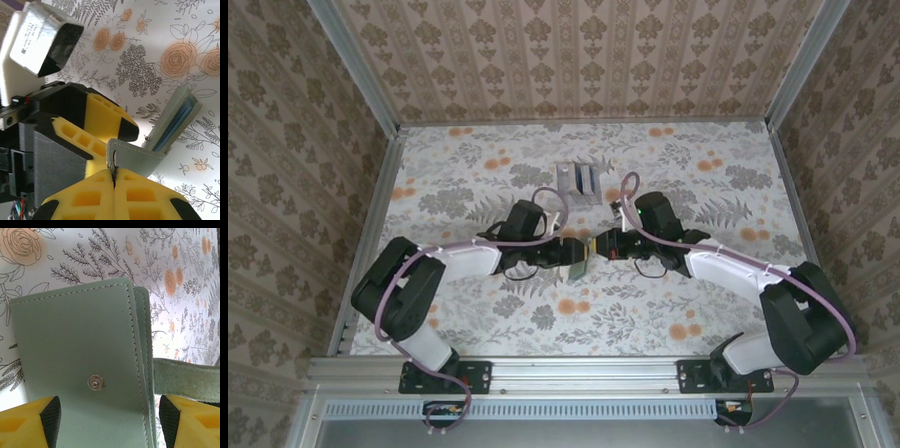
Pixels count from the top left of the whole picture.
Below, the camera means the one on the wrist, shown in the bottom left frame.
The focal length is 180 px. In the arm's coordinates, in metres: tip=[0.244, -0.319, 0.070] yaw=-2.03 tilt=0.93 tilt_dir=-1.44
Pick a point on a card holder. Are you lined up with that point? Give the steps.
Card holder: at (82, 361)
Going straight down, the gripper lands at: (101, 400)
Offset right in the picture ≈ -0.008 m
Offset up in the picture ≈ 0.022 m
Picture right, in the arm's axes = (cos(yaw), sin(yaw)) = (cos(-2.03), sin(-2.03)) = (-0.443, -0.896)
Picture up, in the arm's axes = (-sin(yaw), cos(yaw)) = (0.896, -0.443)
Move = offset right × picture right + offset up × picture up = -0.008 × (-0.443, -0.896) + 0.022 × (0.896, -0.443) = (0.023, -0.003) m
Goal = tip + move = (0.244, -0.319) + (0.023, -0.003) = (0.267, -0.322) m
Length of the move = √(0.023² + (-0.003)²) = 0.023 m
Lined up (within 0.02 m)? 0.023 ≥ 0.02, so no
